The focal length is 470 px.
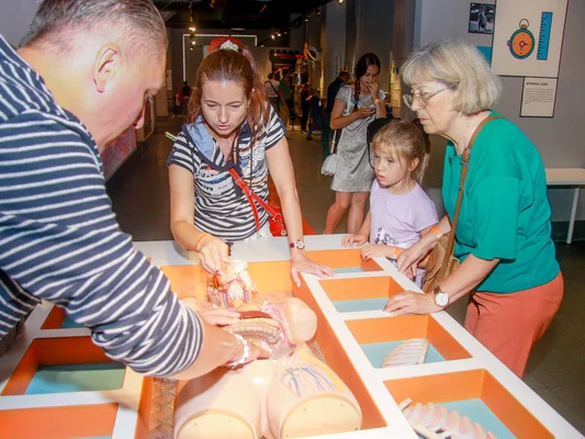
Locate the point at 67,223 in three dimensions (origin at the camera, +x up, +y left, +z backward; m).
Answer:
(-0.01, 0.31, -0.66)

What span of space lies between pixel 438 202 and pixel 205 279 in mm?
3516

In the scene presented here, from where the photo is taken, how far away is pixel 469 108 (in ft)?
4.93

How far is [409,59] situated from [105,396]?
1.35 m

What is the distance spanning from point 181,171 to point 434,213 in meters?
1.26

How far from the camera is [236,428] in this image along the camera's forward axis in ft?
3.20

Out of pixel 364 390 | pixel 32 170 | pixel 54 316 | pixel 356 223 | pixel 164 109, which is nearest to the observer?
pixel 32 170

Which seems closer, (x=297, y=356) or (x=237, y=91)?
(x=297, y=356)

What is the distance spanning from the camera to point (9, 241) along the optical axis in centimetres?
64

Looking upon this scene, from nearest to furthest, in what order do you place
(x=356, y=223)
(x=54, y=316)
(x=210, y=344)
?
(x=210, y=344) < (x=54, y=316) < (x=356, y=223)

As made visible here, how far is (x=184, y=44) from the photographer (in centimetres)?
2312

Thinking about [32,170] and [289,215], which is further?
[289,215]

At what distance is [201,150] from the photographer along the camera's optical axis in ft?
6.06

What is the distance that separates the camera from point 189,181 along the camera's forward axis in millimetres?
1852

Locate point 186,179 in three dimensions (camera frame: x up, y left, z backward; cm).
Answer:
(16, 41, -184)

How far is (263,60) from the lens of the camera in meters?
22.1

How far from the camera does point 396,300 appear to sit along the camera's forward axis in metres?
1.47

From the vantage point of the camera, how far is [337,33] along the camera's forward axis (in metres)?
13.8

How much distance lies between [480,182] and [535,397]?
0.60 m

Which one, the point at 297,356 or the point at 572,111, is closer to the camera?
the point at 297,356

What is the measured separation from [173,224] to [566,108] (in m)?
4.76

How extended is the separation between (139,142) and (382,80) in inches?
215

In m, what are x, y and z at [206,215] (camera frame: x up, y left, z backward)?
(0.02, 0.38, -2.10)
